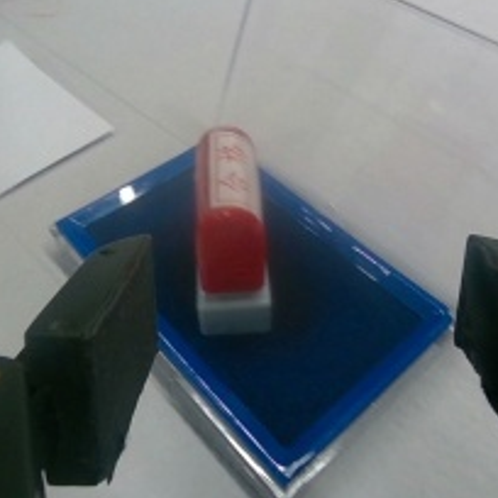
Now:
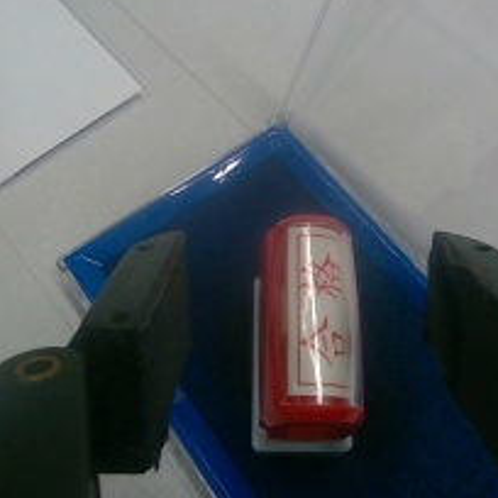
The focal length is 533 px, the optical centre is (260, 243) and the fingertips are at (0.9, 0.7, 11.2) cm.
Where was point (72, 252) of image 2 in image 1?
[62, 218]
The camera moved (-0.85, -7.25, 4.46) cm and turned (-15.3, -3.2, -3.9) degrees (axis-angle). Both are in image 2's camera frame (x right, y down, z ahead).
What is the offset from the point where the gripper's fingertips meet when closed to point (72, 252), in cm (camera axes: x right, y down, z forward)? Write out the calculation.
Match in image 1: (62, 218)
Lens distortion: small
With the camera's turn undone = (62, 218) rotated by (15.3, 3.2, 3.9) degrees = (93, 59)
Shift in y = 59 − 252 = -193 px
Pixels from centre = 59 − 243 = -184 px
Depth = (focal length × move down − pixels from centre × move ahead) / shift = (533 × (-7.25) − (-184) × 4.46) / (-193) = (-3864.25 − (-820.64)) / (-193) = -3043.61 / (-193) = 15.8 cm
Right of the camera = (x − centre x) × depth / focal length = (72 − 260) × 15.8 / 533 = -5.6 cm
Down from the camera = (y − centre y) × depth / focal length = (252 − 243) × 15.8 / 533 = 0.3 cm
From the fingertips = (right, down, depth) − fingertips = (-5.6, 0.3, 15.8) − (0.9, 0.7, 11.2) = (-6.5, -0.4, 4.6) cm
Would the fingertips close on that exact spot? no
